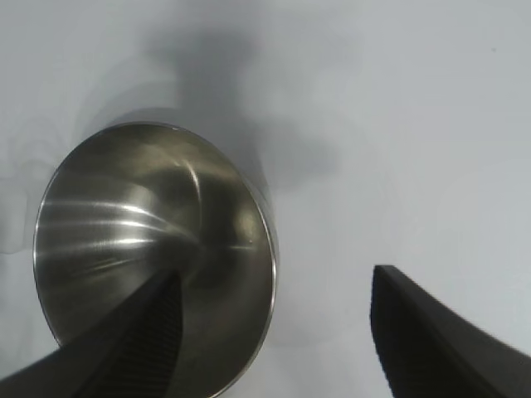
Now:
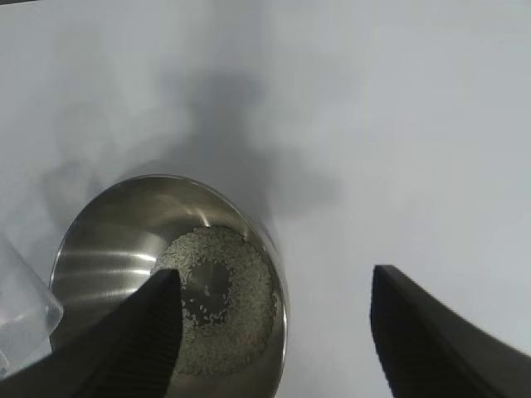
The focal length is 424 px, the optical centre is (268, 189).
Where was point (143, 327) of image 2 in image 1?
on the gripper
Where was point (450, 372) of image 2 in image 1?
on the gripper
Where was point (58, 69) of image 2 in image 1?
out of view
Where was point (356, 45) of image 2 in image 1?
out of view
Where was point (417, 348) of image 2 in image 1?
on the gripper
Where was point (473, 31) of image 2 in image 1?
out of view
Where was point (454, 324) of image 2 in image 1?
on the gripper
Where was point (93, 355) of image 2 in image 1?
on the gripper
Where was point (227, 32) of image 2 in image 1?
out of view
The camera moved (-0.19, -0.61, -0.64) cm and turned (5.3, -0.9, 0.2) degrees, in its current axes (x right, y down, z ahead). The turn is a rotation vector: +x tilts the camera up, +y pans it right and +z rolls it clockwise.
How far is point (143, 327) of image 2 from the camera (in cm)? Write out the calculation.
In image 1: it moves with the camera, so can't triangulate
Estimated depth: about 9.0 cm
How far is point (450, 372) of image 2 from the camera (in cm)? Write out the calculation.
In image 1: it moves with the camera, so can't triangulate
Estimated depth: about 7.4 cm
